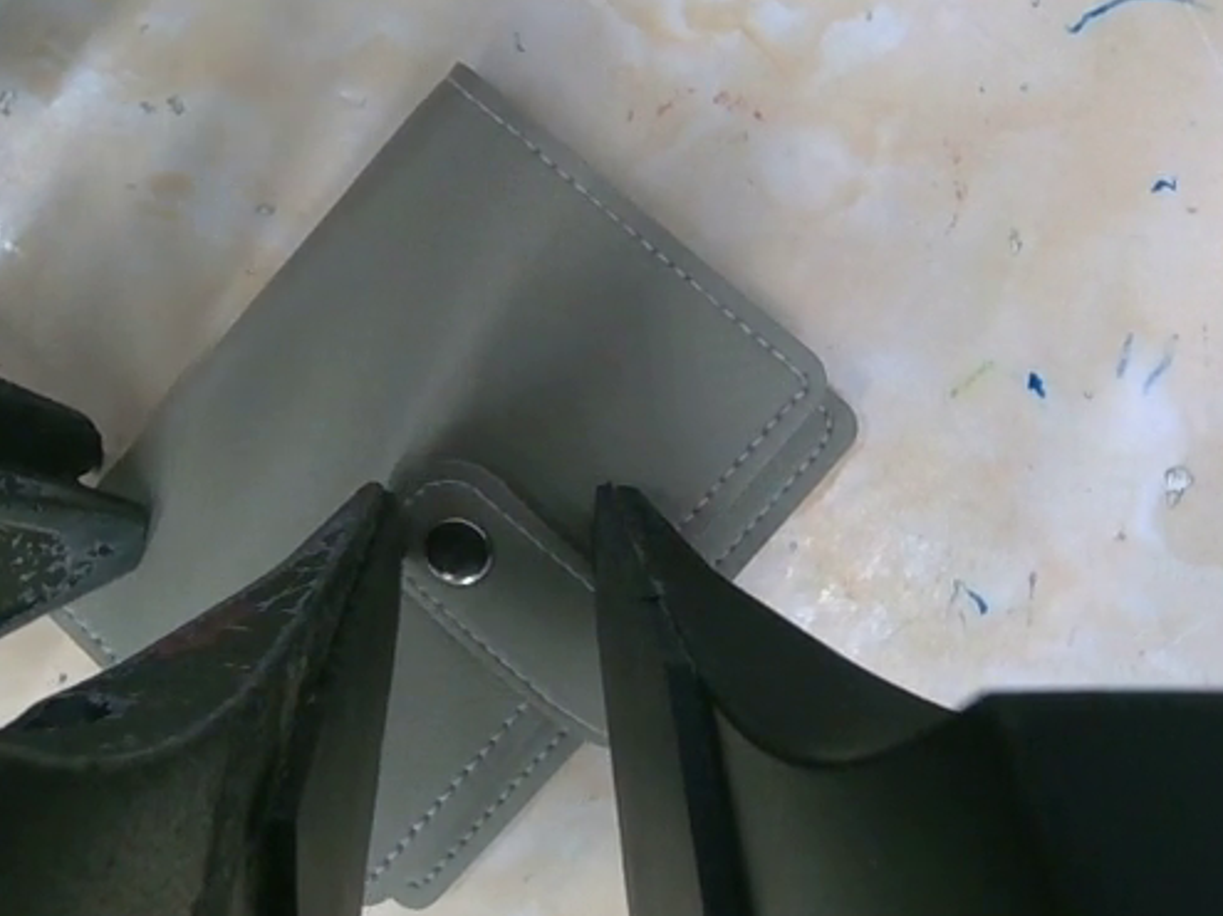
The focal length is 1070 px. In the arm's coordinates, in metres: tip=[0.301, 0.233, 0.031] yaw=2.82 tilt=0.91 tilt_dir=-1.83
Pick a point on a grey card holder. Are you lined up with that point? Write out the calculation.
Grey card holder: pixel (493, 352)
Where the gripper would land if lowered vertically: (509, 502)
Error right in the image ≈ -0.002 m
Error up in the image ≈ 0.022 m
Image right, in the arm's axes = (cos(yaw), sin(yaw)) = (cos(2.82), sin(2.82)) = (-0.949, 0.316)
Image up, in the arm's axes = (-sin(yaw), cos(yaw)) = (-0.316, -0.949)
Move = error right · image right + error up · image up = -0.002 · (-0.949, 0.316) + 0.022 · (-0.316, -0.949) = (-0.005, -0.022) m
New position = tip + move = (0.301, 0.233) + (-0.005, -0.022) = (0.296, 0.211) m
Distance to move = √((-0.005)² + (-0.022)²) = 0.023 m
Lined up (within 0.02 m)? 0.023 ≥ 0.02, so no
